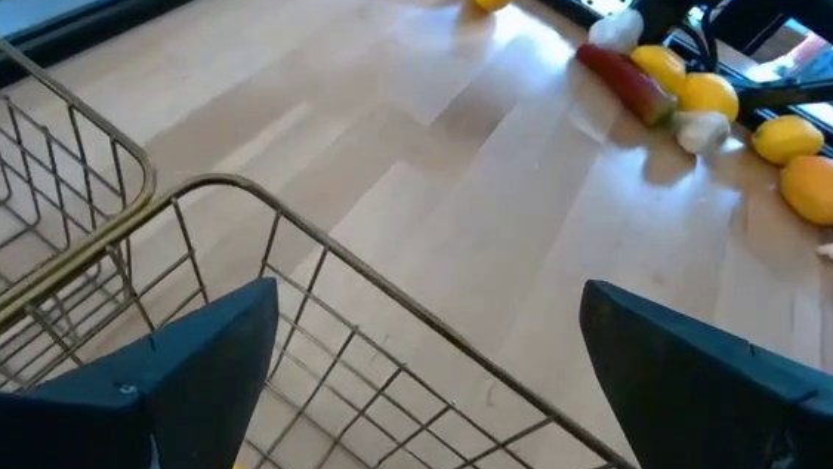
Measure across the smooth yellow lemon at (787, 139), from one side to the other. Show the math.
Actual size ~ 4.5 cm
Opposite edges: (780, 118), (793, 157)
Apparent size = sqrt((793 - 780)**2 + (157 - 118)**2) = 41 px
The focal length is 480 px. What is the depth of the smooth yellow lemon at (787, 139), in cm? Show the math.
Distance from the camera = focal length * actual size / apparent size = 480 * 4.5 / 41 = 52.7 cm
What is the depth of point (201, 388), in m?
0.074
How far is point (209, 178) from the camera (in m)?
0.187
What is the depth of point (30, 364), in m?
0.245
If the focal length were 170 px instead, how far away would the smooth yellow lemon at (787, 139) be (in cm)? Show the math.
Distance from the camera = focal length * actual size / apparent size = 170 * 4.5 / 41 = 18.7 cm
